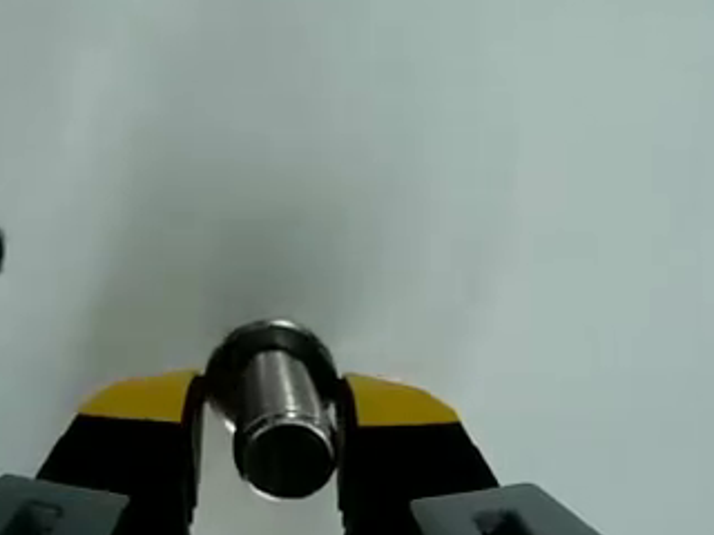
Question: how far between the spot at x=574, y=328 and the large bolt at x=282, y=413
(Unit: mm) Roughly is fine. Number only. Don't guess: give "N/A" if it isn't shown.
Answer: 130

